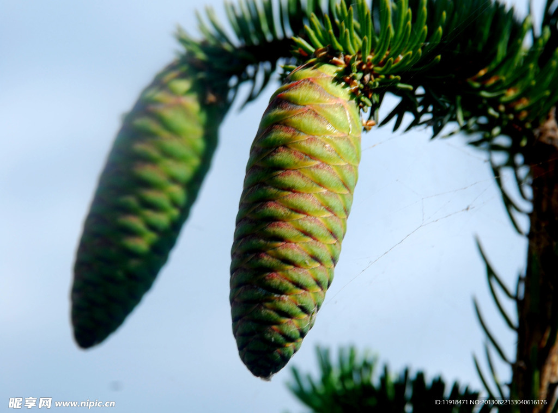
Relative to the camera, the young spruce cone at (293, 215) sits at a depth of 18.9 centimeters.
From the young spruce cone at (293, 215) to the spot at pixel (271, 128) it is 2.5 centimeters.
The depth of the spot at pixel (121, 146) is 24.7 centimeters.
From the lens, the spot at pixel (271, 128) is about 19.6 centimeters away.
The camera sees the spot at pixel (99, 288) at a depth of 23.9 centimeters.
